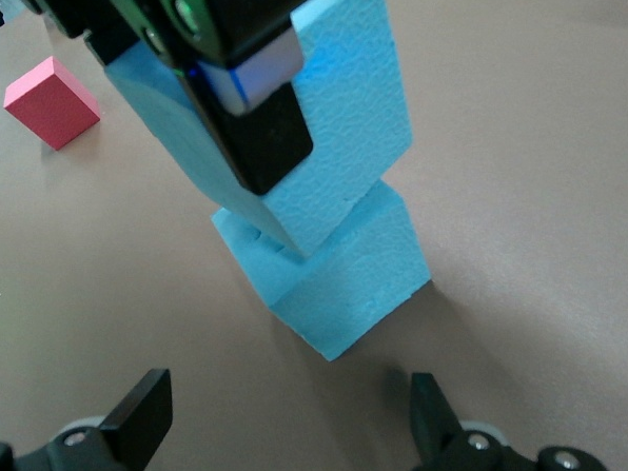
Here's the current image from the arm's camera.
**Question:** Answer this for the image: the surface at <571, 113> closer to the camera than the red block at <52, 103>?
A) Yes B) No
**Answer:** A) Yes

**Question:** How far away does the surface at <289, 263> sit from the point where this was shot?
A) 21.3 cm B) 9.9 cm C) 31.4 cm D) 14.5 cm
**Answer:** D) 14.5 cm

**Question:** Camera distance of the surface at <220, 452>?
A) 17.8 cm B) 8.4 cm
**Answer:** A) 17.8 cm

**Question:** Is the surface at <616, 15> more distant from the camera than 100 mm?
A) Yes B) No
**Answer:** A) Yes

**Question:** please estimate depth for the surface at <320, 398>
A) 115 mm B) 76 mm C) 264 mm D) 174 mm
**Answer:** D) 174 mm

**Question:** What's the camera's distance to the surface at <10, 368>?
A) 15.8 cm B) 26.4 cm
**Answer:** B) 26.4 cm

